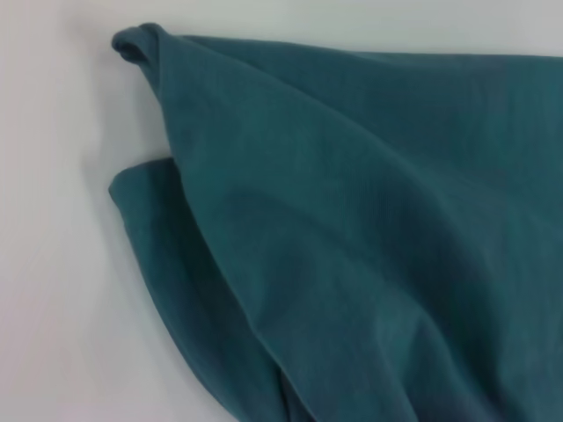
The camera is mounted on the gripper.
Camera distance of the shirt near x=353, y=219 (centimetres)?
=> Approximately 24.5 centimetres.
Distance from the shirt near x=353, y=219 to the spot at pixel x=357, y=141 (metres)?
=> approx 0.036 metres
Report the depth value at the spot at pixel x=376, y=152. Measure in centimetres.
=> I'd estimate 24.7 centimetres.
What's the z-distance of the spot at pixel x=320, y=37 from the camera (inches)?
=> Roughly 10.6 inches.
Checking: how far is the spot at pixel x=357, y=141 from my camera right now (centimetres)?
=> Its depth is about 24.7 centimetres.
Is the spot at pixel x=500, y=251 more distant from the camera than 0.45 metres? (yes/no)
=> no
